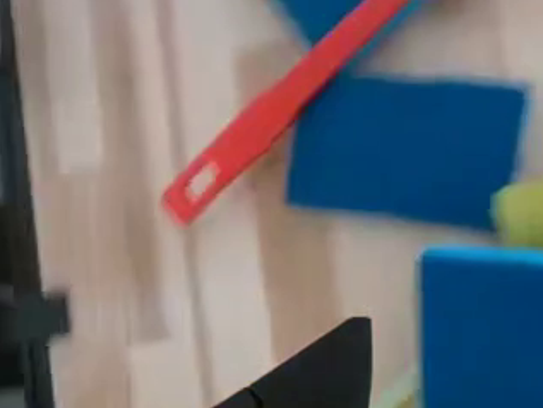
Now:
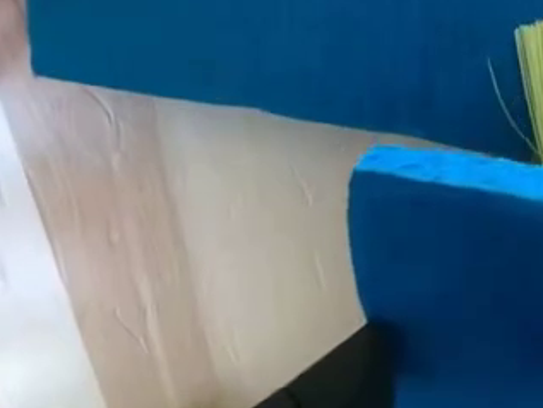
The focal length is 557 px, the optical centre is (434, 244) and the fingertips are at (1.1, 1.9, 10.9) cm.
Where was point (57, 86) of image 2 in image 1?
[288, 212]
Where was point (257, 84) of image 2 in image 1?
[381, 207]
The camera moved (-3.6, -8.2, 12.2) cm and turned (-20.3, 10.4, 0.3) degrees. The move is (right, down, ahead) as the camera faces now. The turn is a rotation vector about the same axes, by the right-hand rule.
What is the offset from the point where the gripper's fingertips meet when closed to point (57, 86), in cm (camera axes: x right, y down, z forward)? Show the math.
Match in image 1: (288, 212)
Lens distortion: small
With the camera's turn undone = (288, 212) rotated by (20.3, -10.4, -0.3) degrees = (152, -9)
Disparity in x = 152 - 57 = 95 px
Pixels from centre = 152 - 434 = -282 px
Depth = (focal length * move right - pixels from centre * move ahead) / disparity = (557 * (-3.6) - (-282) * 12.2) / 95 = (-2005.2 - (-3440.4)) / 95 = 1435.2 / 95 = 15.1 cm
Right of the camera: about -10.4 cm
Down from the camera: about -4.3 cm
Offset = (right, down, depth) - fingertips = (-10.4, -4.3, 15.1) - (1.1, 1.9, 10.9) = (-11.5, -6.2, 4.2) cm
Between the fingers? no
